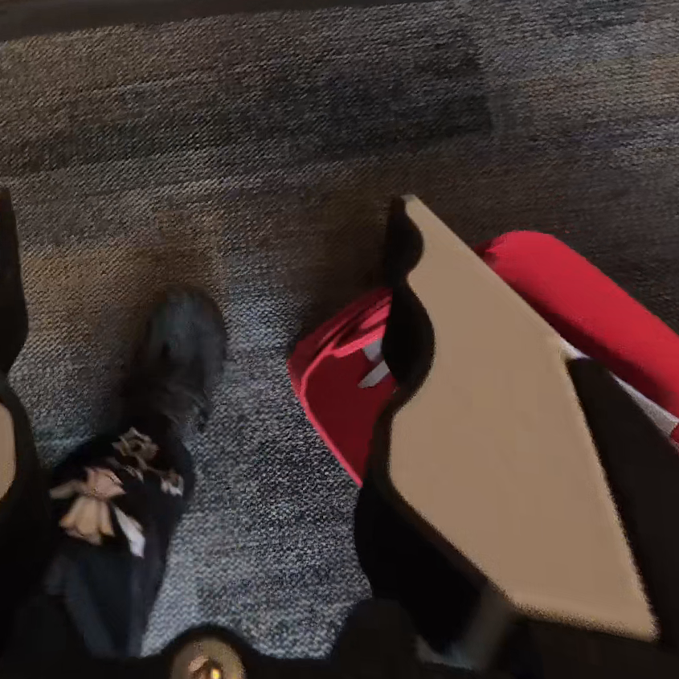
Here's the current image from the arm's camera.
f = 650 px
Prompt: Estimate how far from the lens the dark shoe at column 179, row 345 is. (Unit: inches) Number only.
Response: 33.2

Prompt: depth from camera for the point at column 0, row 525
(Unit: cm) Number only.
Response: 6.4

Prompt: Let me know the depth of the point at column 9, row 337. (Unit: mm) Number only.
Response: 92

